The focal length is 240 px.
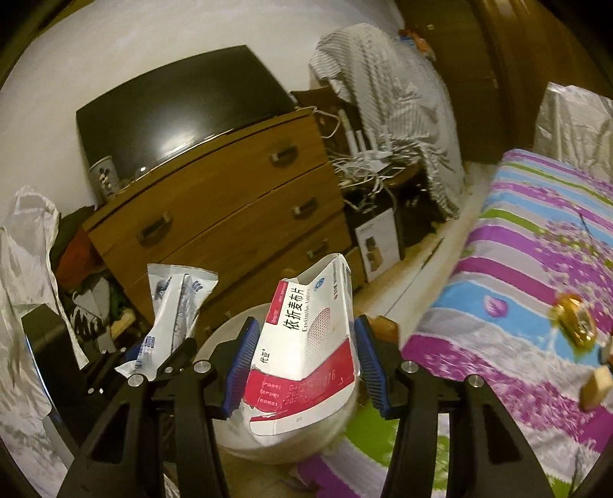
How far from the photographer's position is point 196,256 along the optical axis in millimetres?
610

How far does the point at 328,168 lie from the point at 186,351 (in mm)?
773

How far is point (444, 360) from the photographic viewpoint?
0.776 feet

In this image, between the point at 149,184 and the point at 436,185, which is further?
the point at 436,185

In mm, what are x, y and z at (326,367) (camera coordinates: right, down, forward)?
(10, 52, 108)

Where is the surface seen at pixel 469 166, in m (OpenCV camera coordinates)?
(1.668, -0.968, 1.833)

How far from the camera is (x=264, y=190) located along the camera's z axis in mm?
687

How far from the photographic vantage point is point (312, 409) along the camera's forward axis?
9.3cm

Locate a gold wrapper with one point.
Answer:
(575,321)

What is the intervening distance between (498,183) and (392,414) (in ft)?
2.643

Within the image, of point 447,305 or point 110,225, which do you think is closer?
point 447,305

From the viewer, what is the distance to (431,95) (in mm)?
1117

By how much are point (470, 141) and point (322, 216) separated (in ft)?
7.095

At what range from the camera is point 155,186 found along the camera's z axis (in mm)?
491

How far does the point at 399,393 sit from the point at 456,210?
5.068ft

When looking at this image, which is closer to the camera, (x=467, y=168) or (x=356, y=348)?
(x=356, y=348)

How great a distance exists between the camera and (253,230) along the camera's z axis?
0.698 meters

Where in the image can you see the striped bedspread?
[536, 249]

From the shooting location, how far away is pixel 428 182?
1.024 metres
